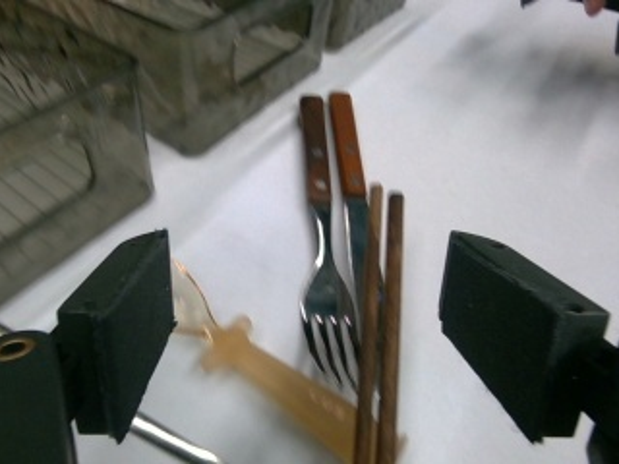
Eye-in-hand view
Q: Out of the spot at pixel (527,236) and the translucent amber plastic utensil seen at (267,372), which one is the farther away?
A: The spot at pixel (527,236).
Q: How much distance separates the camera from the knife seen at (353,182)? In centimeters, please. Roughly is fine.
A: 24 cm.
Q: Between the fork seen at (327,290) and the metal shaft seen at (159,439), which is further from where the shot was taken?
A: The fork.
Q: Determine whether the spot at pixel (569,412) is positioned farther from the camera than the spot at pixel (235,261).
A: No.
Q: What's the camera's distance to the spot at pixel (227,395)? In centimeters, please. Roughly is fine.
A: 16 cm.
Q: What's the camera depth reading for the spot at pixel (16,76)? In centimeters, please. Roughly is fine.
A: 24 cm.
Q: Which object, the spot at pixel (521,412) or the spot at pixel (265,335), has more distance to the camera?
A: The spot at pixel (265,335).
